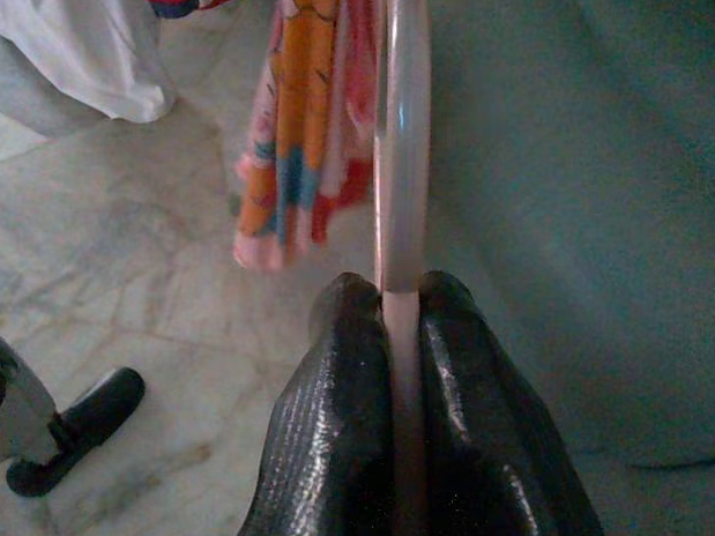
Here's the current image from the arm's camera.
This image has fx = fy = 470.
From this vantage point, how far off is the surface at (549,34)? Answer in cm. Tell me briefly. Roughly 46.3 centimeters from the viewpoint.
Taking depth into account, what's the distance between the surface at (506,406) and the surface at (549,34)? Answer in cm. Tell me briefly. About 50.8 centimeters, straight-line.
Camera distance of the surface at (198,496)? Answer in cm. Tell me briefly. Roughly 62.2 centimeters from the viewpoint.
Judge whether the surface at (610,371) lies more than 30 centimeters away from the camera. yes
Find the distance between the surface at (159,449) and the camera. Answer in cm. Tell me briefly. 63.8 centimeters from the camera.
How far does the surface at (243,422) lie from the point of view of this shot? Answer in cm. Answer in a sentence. I'd estimate 66.7 centimeters.
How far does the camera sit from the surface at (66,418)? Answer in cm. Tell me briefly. About 61.3 centimeters.
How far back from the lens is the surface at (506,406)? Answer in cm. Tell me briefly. Roughly 5.9 centimeters.
